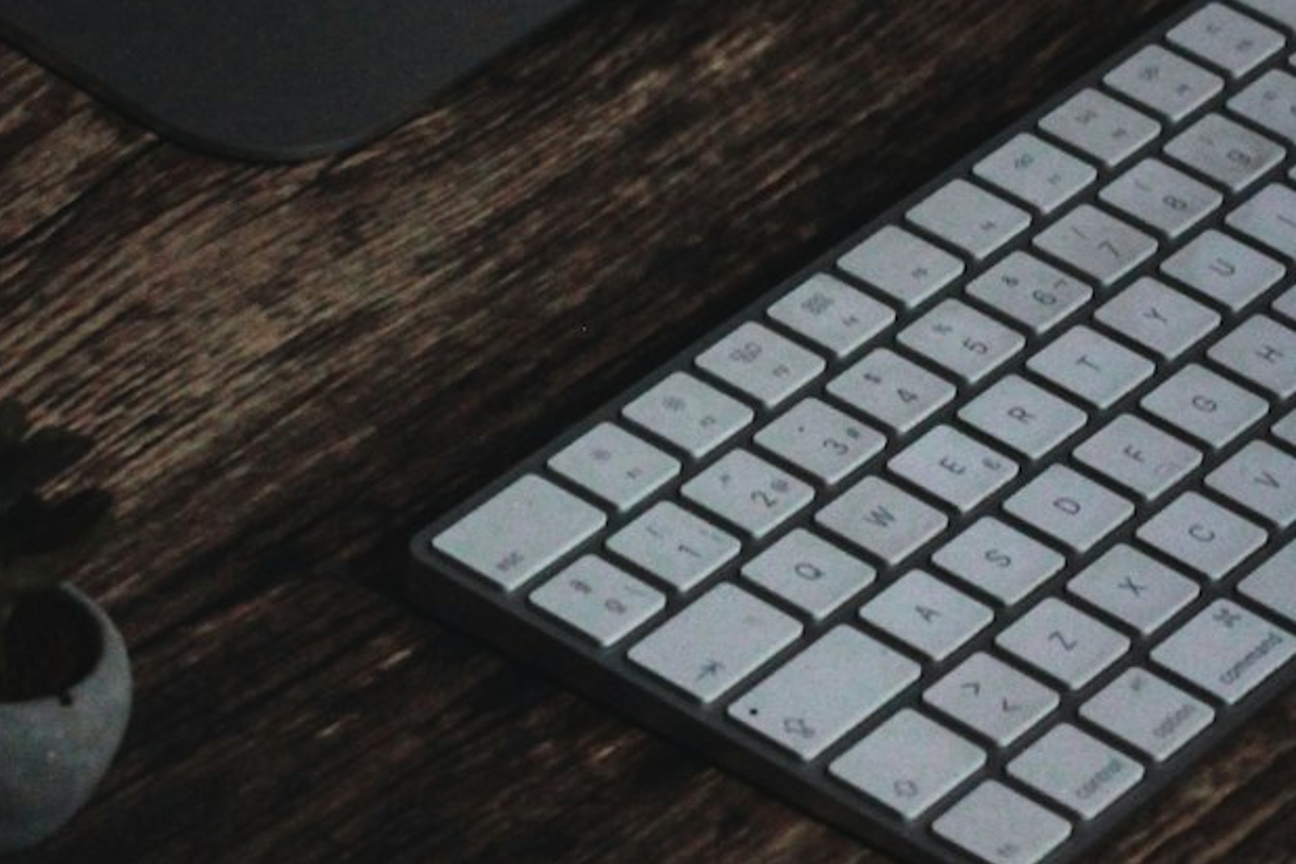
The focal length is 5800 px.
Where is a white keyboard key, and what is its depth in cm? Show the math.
Pixel: (825, 690)
Opposite edges: (749, 728), (900, 653)
Span in the image = sqrt((900 - 749)^2 + (728 - 653)^2) = 169 px
True span ≈ 2.3 cm
Distance from the camera = focal length * true span / span in the image = 5800 * 2.3 / 169 = 78.9 cm
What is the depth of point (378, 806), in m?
0.792
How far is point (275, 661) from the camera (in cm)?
81.6
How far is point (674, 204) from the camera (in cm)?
90.3
